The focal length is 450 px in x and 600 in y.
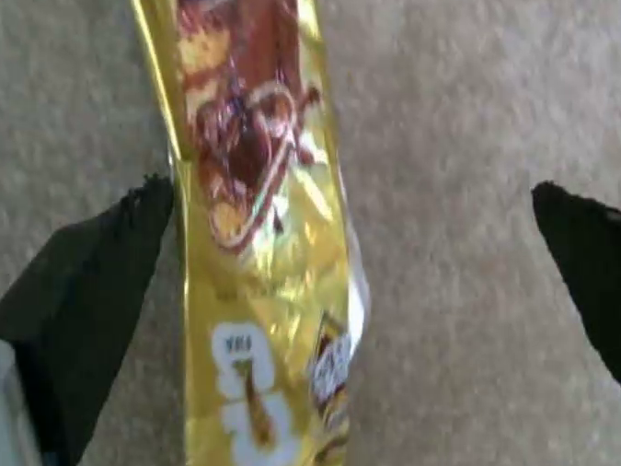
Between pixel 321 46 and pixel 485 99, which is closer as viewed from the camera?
pixel 321 46

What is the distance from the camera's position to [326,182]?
0.504ft

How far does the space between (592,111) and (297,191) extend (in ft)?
0.546

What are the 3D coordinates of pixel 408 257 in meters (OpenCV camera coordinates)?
(0.038, 0.007, 0.175)

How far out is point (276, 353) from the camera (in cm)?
14.4

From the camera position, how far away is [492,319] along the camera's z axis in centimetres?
19.2

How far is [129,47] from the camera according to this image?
0.451 feet

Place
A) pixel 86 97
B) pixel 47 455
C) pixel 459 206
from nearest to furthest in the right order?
pixel 47 455 < pixel 86 97 < pixel 459 206

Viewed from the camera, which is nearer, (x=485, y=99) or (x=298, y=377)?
(x=298, y=377)

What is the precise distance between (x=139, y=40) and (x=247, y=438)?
0.324ft

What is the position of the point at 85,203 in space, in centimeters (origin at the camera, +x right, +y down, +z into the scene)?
(-6.6, -0.7, 13.2)

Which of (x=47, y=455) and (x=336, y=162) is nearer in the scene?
(x=47, y=455)

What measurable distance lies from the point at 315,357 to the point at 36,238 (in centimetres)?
8.7

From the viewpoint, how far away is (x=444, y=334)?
181mm

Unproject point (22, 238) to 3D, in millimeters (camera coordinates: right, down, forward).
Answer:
(-81, 1, 127)

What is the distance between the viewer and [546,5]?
209mm

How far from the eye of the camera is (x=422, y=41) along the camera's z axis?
180 mm

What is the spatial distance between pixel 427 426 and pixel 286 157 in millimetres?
97

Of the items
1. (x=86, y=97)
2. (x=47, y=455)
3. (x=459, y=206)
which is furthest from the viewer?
(x=459, y=206)

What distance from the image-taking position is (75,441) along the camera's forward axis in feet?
0.265

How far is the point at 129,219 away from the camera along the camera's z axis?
101mm

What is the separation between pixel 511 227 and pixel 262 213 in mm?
117
